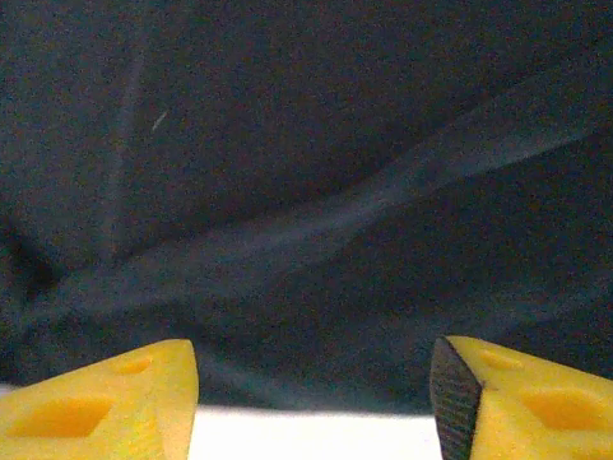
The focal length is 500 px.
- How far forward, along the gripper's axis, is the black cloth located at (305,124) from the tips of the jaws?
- 144 mm.
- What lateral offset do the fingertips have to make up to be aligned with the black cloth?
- Left by 3 mm.
